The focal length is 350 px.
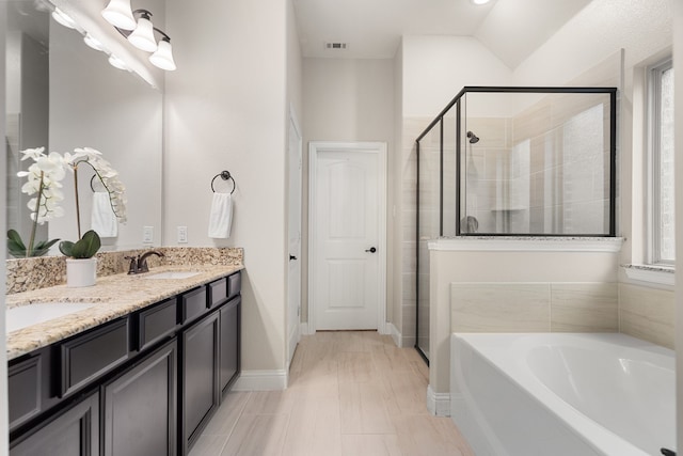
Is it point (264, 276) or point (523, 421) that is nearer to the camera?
point (523, 421)

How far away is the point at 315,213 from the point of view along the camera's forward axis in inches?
144

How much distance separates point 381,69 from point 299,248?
6.83 feet

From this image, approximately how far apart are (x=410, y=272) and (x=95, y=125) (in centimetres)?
259

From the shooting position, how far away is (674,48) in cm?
55

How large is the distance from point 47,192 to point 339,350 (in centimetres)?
248

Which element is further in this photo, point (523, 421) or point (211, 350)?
point (211, 350)

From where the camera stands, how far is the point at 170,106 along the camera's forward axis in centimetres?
239

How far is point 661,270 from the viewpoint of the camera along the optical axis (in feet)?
5.65

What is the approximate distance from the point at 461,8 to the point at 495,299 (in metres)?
2.41

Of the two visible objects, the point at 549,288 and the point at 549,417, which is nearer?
the point at 549,417

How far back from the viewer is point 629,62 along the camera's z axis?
1.94 meters

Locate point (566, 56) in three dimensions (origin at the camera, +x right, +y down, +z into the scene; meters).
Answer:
(1.61, -1.23, 2.49)

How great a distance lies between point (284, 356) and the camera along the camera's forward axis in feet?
7.86

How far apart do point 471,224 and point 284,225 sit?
1219 millimetres

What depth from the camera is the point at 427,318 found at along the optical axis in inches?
110

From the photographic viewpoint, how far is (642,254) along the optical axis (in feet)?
6.25

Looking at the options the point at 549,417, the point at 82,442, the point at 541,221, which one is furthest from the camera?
the point at 541,221

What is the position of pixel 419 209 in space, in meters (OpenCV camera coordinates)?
(0.72, -0.17, 3.18)

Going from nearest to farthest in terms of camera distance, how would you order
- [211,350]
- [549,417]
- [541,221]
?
1. [549,417]
2. [211,350]
3. [541,221]

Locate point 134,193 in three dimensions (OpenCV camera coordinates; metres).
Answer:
(-1.25, -0.21, 2.10)

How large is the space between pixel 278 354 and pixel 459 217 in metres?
1.51

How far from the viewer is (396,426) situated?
6.36 feet
